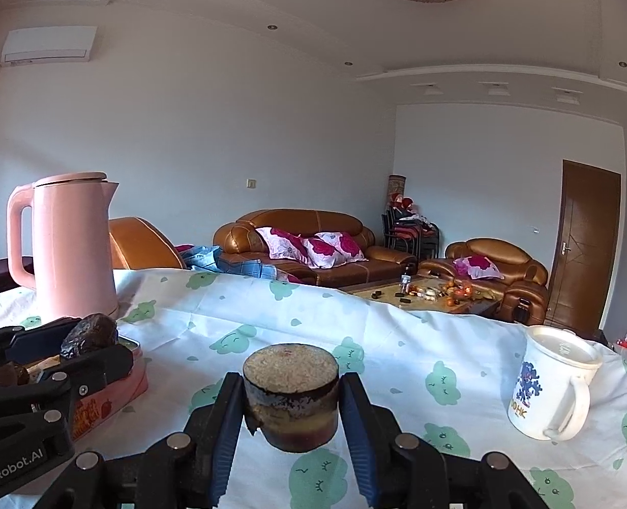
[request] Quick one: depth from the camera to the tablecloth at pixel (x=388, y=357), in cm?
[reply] 35.9
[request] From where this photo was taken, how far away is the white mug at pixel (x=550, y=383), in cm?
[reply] 21.0
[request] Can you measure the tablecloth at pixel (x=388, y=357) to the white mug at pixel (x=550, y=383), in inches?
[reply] 7.9
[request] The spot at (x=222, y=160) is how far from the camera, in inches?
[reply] 108.9
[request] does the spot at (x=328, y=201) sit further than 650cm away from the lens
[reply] Nope
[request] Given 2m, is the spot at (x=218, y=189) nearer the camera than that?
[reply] Nope
